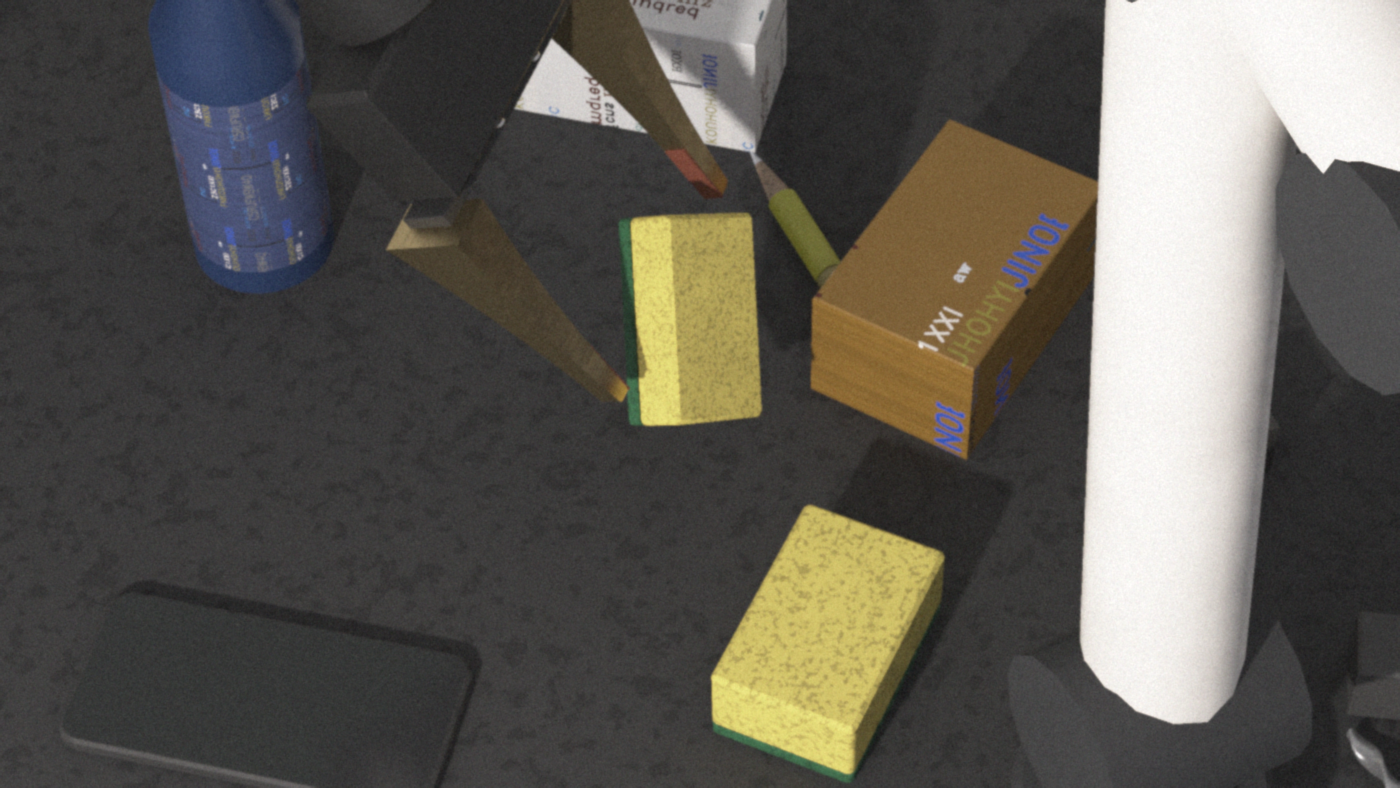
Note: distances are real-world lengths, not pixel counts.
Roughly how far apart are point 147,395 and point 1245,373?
0.576m

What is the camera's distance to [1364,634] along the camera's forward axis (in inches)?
51.95

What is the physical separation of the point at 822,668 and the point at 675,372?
0.445 ft

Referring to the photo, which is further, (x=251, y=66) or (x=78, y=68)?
(x=78, y=68)

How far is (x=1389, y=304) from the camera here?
95.7 cm

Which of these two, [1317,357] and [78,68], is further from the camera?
[78,68]

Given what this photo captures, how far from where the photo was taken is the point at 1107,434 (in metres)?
1.098

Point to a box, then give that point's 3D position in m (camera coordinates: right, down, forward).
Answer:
(955,288), at (0.110, -0.046, 1.398)

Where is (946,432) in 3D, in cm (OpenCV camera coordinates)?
(10.7, 1.7, 141.2)

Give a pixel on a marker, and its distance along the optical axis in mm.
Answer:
[797, 224], 1488 mm

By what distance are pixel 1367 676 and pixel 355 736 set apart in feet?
1.351

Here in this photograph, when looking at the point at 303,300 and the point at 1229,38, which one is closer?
the point at 1229,38

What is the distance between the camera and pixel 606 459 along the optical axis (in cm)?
142.3

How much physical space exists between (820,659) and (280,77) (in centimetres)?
34.4

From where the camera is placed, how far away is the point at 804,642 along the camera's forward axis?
1.312 meters

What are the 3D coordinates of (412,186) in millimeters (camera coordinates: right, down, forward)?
(-110, -79, 1237)

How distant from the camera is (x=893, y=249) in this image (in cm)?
141.2

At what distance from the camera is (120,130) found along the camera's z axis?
5.087ft

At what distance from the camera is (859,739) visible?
1.300 metres
